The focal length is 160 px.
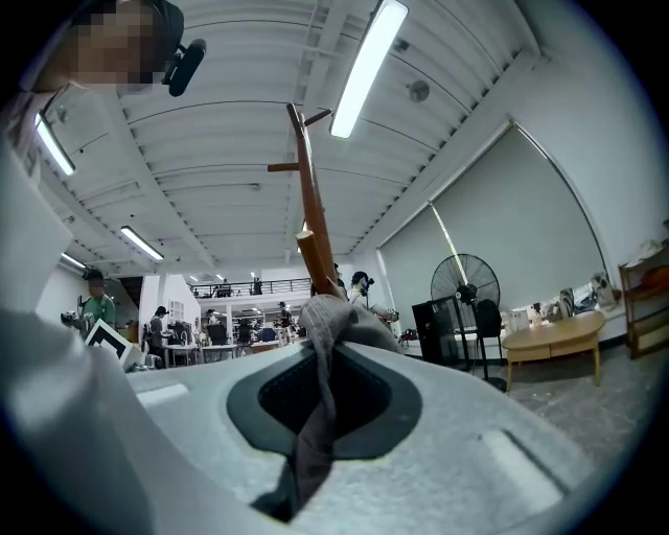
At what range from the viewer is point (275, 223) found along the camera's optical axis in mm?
2760

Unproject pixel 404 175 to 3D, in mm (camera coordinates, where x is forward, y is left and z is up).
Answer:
(2164, -1093, 1411)

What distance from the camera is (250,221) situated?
8.340 feet

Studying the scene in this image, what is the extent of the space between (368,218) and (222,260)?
12.237 ft

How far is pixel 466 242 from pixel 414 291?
1309mm

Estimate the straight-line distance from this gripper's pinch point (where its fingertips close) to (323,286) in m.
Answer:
0.072

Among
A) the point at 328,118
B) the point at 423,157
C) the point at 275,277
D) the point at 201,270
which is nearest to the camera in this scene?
the point at 328,118

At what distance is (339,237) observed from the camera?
3693 millimetres

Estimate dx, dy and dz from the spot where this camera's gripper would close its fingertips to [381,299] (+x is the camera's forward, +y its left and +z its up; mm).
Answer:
(3453, -1100, -751)

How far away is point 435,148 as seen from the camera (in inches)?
67.69

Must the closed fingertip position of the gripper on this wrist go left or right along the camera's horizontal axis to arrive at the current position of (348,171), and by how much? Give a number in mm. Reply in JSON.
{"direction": "right", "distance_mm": 206}

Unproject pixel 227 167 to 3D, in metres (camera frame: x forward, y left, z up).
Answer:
(1.510, 1.283, 1.171)

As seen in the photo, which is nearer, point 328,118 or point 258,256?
point 328,118

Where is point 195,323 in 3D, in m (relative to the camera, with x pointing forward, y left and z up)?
(4.967, 5.577, -2.363)

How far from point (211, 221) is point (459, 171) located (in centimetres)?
393.3

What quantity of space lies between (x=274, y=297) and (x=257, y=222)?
2.896m

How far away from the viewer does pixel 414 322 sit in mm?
2828

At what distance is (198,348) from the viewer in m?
3.030

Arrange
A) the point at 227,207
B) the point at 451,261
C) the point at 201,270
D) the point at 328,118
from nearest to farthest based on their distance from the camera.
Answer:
the point at 328,118 → the point at 451,261 → the point at 227,207 → the point at 201,270

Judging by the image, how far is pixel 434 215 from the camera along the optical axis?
2.307m

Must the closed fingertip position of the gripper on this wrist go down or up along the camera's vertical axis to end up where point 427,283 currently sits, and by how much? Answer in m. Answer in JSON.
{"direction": "down", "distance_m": 0.278}

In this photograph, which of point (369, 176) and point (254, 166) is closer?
point (254, 166)

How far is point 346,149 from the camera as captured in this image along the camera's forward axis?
5.457ft

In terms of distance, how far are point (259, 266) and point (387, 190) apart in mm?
3386

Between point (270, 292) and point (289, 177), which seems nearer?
point (289, 177)

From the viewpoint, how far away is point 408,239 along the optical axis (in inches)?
114.01

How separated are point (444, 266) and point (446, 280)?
15.4 cm
